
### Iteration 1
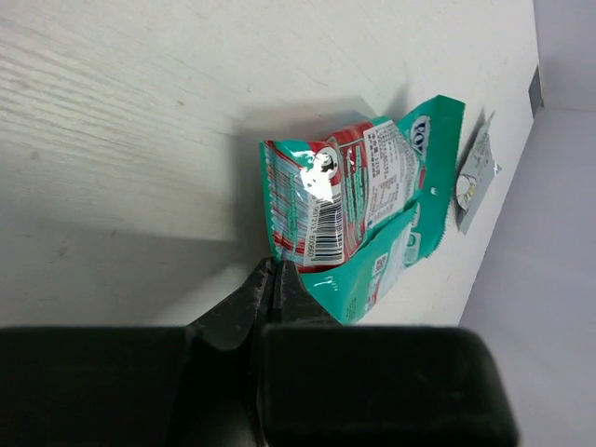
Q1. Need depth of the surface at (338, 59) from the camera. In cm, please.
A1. Around 16.2cm.

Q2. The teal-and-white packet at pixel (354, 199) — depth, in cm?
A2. Around 15.9cm.

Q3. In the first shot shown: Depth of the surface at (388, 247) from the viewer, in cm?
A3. Around 19.5cm.

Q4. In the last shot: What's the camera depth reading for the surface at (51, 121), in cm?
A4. Around 8.9cm.


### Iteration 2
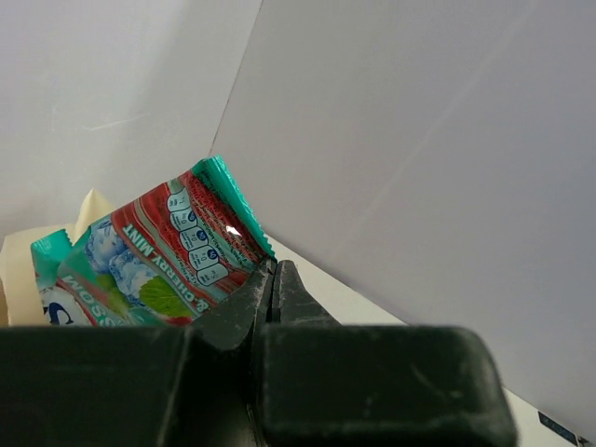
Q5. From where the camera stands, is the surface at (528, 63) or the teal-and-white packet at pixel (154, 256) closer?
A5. The teal-and-white packet at pixel (154, 256).

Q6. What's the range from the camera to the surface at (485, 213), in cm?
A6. Around 71.0cm.


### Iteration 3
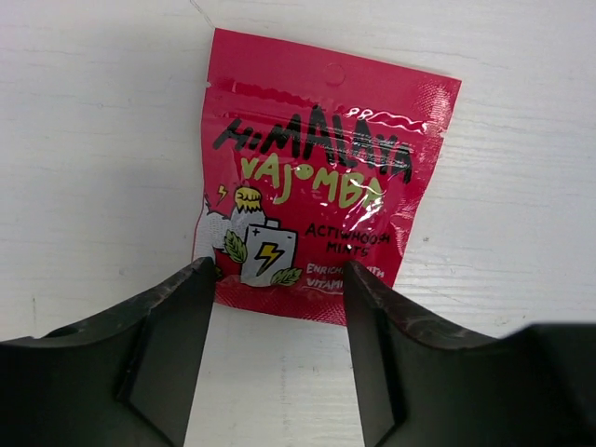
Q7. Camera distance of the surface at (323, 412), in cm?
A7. Around 17.2cm.

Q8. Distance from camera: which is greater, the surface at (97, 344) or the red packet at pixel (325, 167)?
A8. The red packet at pixel (325, 167).

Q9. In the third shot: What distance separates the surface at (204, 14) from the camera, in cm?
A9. Around 12.9cm.

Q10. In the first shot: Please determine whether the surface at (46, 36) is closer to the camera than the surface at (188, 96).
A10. Yes.

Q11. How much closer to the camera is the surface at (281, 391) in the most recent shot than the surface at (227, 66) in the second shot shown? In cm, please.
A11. 50.5cm.

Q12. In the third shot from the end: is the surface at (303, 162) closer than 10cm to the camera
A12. No.

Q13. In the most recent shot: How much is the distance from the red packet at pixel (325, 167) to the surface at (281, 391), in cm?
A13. Around 10.9cm.

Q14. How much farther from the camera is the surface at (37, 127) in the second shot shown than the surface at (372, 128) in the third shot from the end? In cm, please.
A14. 20.1cm.

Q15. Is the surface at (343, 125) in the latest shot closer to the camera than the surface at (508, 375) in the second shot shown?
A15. Yes.

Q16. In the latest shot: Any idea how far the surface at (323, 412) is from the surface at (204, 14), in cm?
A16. Around 17.5cm.

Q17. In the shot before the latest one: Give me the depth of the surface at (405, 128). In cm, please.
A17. Around 67.9cm.

